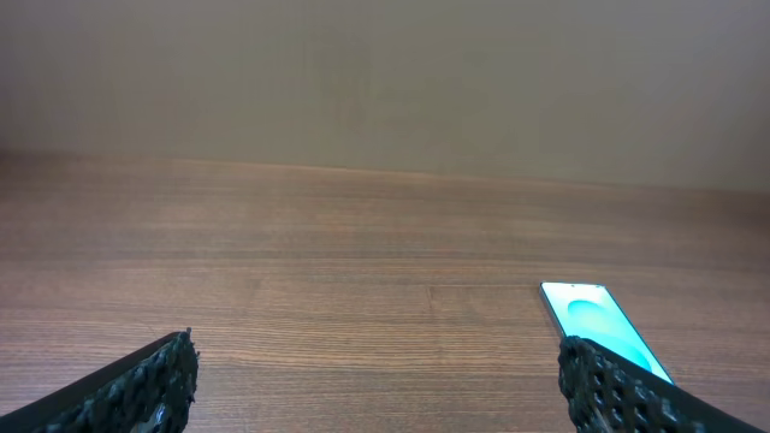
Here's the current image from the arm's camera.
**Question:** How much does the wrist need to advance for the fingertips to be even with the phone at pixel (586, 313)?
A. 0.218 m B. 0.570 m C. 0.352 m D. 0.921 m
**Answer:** A. 0.218 m

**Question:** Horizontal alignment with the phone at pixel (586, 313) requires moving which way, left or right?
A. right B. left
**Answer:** A. right

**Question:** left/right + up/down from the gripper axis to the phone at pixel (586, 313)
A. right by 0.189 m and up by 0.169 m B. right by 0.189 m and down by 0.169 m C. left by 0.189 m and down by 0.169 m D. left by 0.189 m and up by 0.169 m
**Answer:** B. right by 0.189 m and down by 0.169 m

